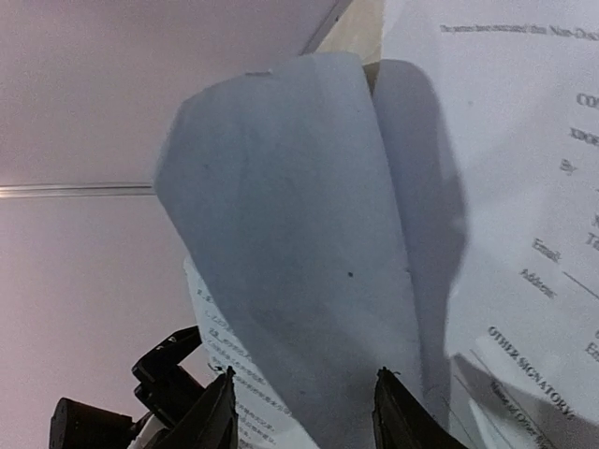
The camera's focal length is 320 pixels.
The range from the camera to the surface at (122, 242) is 745 mm.
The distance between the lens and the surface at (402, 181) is 123 mm.
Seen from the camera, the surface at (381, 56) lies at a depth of 131 mm.
